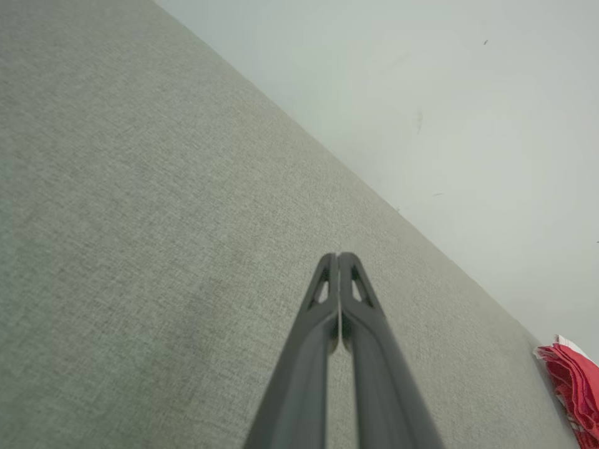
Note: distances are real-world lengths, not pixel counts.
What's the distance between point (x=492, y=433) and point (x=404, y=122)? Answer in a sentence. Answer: The estimated distance from point (x=404, y=122) to point (x=492, y=433) is 48 cm.
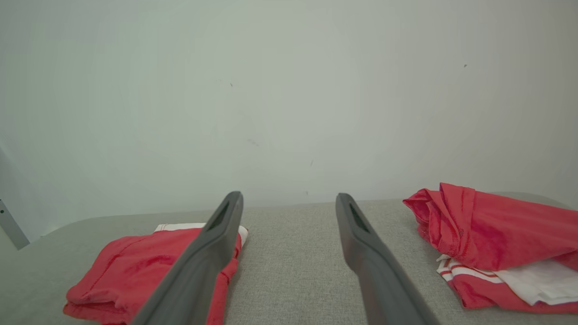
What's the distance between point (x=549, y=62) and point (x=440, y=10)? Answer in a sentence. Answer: The estimated distance from point (x=440, y=10) to point (x=549, y=62) is 24 cm.
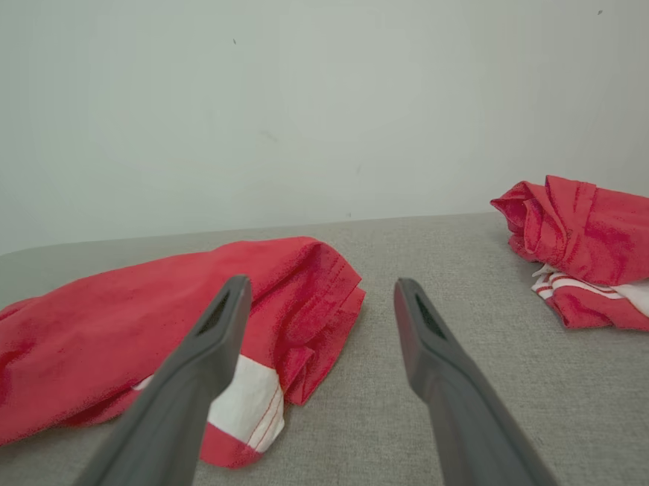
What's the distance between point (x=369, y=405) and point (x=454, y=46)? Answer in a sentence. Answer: The estimated distance from point (x=454, y=46) to point (x=369, y=405) is 51 cm.
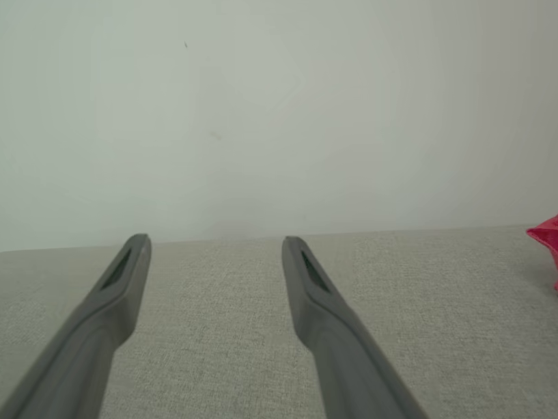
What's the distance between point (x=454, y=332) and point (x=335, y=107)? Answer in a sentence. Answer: The estimated distance from point (x=335, y=107) to point (x=454, y=332) is 36 cm.
